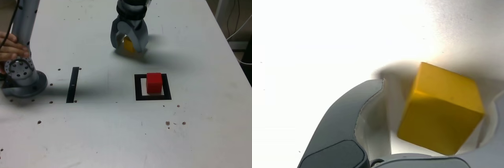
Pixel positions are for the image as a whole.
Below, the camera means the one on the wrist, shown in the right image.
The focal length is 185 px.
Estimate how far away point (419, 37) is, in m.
0.12
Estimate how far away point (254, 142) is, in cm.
26.0
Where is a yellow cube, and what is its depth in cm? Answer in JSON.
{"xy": [442, 110], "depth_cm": 10.2}
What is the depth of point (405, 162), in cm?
6.0
